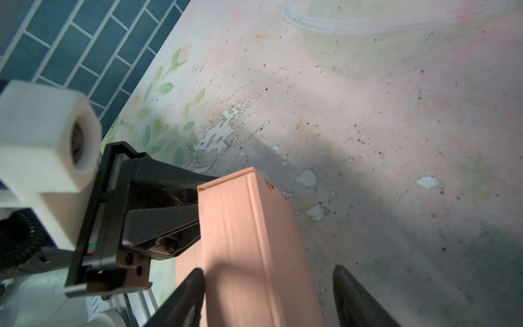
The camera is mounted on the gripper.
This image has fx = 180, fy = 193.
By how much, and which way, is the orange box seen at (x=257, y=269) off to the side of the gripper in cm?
Left by 0.3 centimetres.
